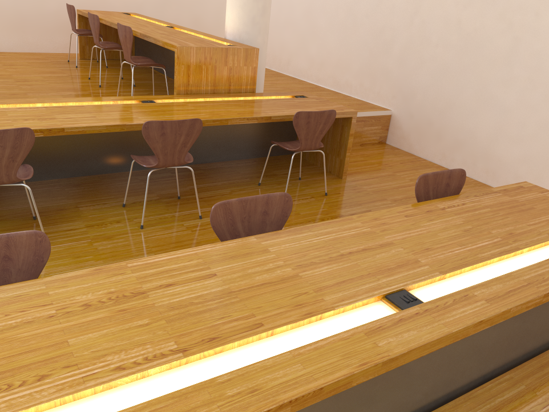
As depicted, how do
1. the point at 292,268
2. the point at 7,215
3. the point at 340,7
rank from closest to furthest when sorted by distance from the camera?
1. the point at 292,268
2. the point at 7,215
3. the point at 340,7

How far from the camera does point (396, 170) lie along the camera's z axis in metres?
4.82

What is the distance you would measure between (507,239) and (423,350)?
3.08 feet

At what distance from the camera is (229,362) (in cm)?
131

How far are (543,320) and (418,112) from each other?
369 centimetres

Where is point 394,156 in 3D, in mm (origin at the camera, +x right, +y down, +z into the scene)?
(1240, -510, 5237)

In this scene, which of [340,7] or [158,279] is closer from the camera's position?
[158,279]

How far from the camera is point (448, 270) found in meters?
1.84

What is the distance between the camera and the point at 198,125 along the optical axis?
10.3ft

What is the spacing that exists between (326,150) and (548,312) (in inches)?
113

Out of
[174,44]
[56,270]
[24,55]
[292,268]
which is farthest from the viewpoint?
[24,55]

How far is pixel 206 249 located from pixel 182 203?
1.87 meters

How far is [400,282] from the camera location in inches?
68.1

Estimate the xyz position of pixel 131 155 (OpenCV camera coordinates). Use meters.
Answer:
(-0.92, -0.33, 3.25)

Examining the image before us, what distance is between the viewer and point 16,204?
10.9 feet

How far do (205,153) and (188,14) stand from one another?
161 inches

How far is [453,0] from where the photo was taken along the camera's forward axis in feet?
15.5

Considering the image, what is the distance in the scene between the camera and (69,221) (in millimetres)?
3193

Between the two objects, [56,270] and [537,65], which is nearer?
[56,270]

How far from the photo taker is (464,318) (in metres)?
1.57

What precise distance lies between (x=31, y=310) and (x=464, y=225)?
1.74m

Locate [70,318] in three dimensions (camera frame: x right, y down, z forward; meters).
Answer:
(-0.56, 0.31, 1.38)

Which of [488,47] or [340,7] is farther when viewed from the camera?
[340,7]
